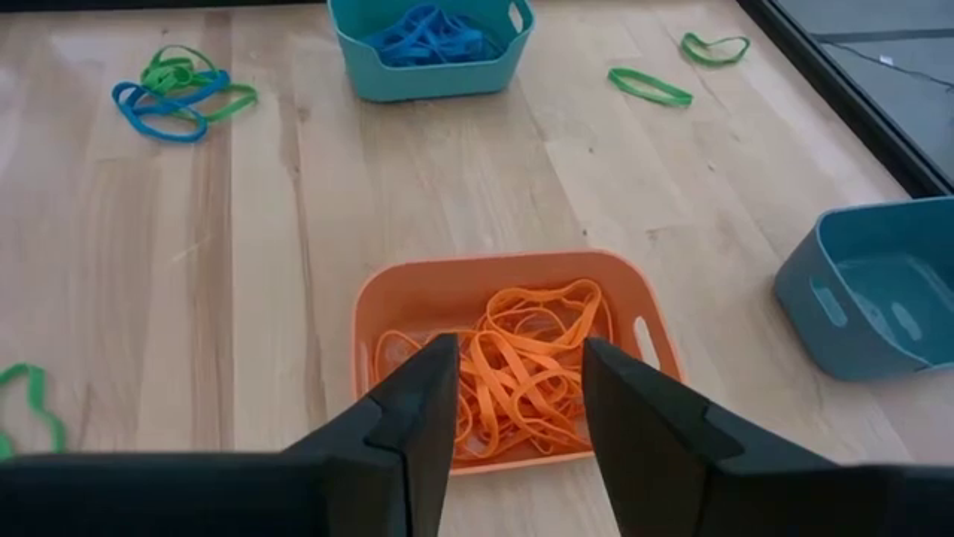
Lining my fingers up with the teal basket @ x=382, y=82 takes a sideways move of 8.5 centimeters to the left.
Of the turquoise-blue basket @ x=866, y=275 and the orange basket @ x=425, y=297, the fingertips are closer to the orange basket.
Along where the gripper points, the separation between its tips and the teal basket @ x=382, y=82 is 29.9 centimeters.
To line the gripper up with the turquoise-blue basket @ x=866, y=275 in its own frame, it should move 27.2 centimeters to the right and 6.9 centimeters down.
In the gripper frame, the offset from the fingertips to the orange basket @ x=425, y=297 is 4.0 centimeters to the left, 5.1 centimeters down and 14.8 centimeters forward.
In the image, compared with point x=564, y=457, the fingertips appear higher.
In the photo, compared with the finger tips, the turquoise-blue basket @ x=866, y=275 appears higher.
